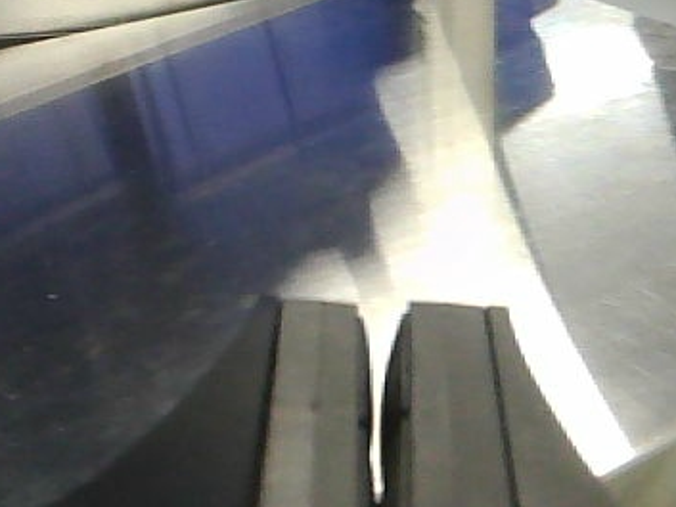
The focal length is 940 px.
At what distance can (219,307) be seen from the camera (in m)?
0.347

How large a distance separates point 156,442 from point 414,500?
23 millimetres

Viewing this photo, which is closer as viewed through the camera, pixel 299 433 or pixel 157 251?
pixel 299 433

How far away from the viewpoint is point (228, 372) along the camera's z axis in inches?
3.88

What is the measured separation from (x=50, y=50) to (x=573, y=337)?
0.442 m

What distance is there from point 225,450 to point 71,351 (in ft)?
0.846

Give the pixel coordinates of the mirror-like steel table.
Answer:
[625, 180]

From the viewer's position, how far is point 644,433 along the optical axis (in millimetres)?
284

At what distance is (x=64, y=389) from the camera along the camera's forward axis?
0.309 metres

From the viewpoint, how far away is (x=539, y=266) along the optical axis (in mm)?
365

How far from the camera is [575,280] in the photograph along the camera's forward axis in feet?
1.160

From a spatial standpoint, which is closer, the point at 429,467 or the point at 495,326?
the point at 429,467

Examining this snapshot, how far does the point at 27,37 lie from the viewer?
2.129 ft

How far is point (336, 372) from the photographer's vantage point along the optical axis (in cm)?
9.8

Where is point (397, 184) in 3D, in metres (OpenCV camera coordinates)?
(0.026, -0.031, 0.429)

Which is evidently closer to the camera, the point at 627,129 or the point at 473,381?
the point at 473,381

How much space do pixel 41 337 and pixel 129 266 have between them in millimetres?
52

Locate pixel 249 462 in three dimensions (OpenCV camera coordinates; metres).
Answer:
(-0.007, 0.017, 0.082)
